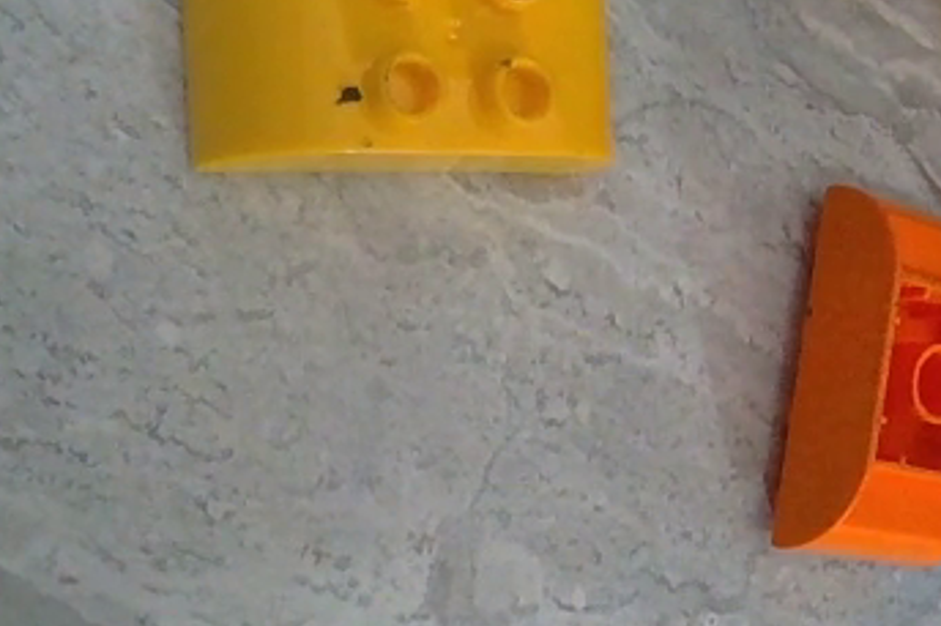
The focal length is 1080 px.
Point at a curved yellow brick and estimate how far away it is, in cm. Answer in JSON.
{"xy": [387, 39], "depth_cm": 13.8}
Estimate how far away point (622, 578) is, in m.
0.177
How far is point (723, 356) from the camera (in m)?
0.184
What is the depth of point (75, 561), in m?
0.141
